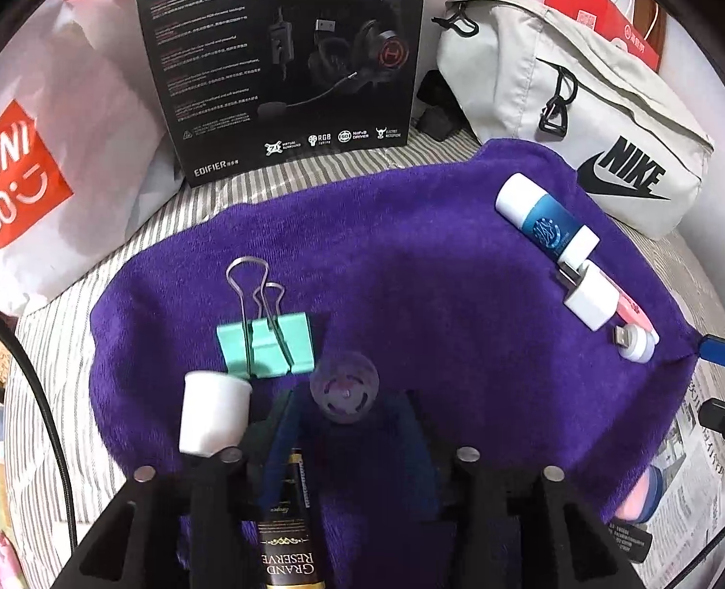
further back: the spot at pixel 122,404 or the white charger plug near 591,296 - the white charger plug near 591,296
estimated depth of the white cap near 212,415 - 9 centimeters
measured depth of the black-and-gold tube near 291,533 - 8 centimeters
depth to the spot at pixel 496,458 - 11 centimeters
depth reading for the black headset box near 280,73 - 17 centimeters
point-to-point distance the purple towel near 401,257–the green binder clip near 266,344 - 9 centimeters
